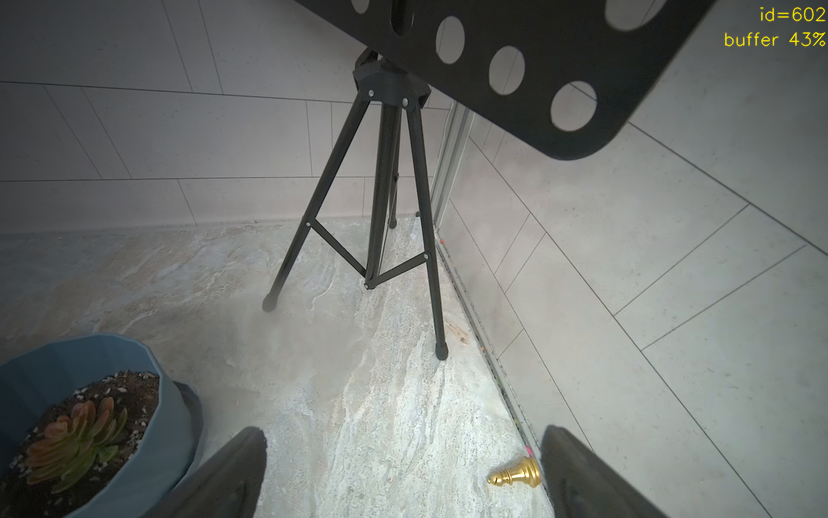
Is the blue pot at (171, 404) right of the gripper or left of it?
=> left
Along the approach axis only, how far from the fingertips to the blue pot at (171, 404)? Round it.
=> 11 centimeters
